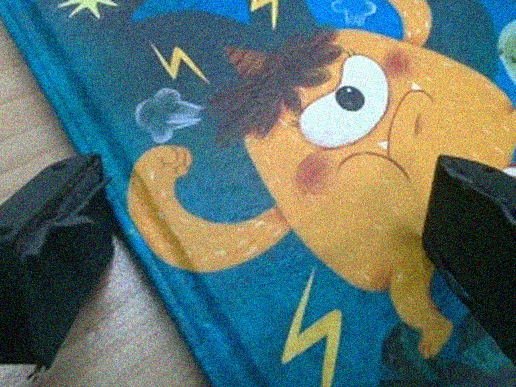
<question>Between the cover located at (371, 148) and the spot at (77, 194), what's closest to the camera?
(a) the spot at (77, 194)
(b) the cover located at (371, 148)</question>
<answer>(a) the spot at (77, 194)</answer>
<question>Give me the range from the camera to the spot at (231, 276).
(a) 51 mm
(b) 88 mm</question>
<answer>(b) 88 mm</answer>
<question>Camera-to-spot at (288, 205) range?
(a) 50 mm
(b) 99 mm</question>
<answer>(b) 99 mm</answer>
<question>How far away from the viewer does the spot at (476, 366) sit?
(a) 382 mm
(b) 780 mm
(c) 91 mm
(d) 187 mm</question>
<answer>(c) 91 mm</answer>
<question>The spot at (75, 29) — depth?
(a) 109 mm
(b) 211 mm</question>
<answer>(a) 109 mm</answer>
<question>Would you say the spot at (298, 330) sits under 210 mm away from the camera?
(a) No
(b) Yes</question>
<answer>(b) Yes</answer>
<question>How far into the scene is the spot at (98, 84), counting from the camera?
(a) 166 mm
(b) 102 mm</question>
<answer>(b) 102 mm</answer>
